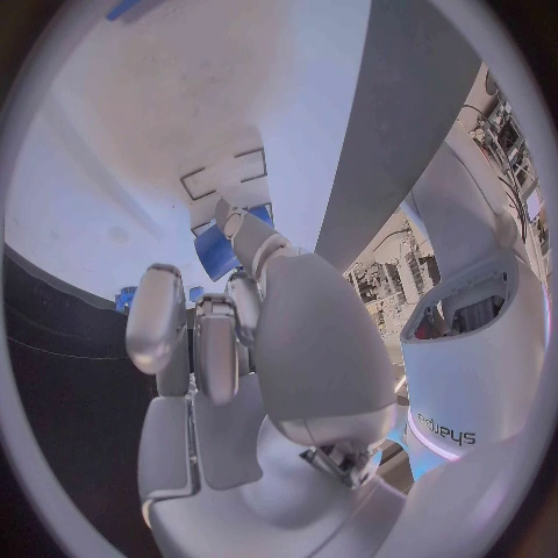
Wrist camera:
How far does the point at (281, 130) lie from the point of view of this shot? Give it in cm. It's 8.4 centimetres away.
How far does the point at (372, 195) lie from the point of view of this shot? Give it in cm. It's roughly 16.0 centimetres from the lens.
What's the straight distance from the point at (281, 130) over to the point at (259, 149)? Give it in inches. Close to 0.8 inches.
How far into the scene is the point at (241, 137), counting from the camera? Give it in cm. Roughly 8.2 centimetres.
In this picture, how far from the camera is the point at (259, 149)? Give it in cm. Roughly 8.2 centimetres from the viewpoint.
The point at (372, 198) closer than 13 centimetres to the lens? no
